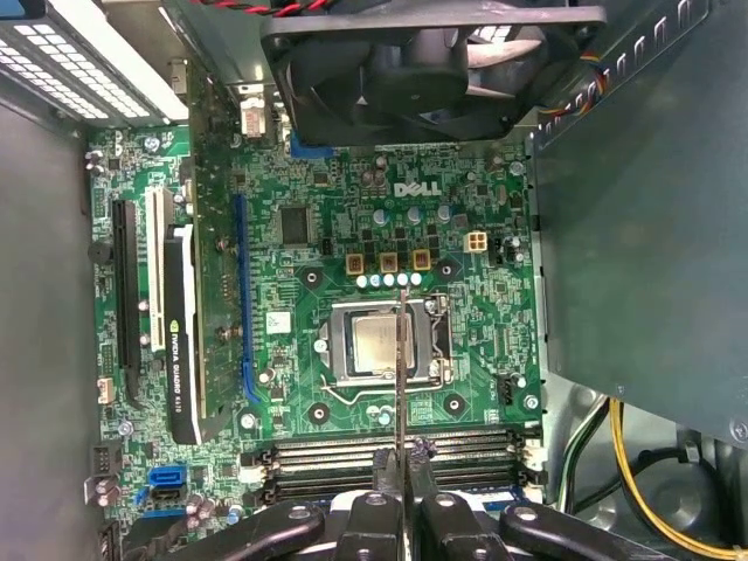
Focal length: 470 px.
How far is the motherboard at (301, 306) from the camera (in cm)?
26.1
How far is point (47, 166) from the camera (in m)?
0.22
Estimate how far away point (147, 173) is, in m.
0.26
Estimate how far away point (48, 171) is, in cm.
22.5
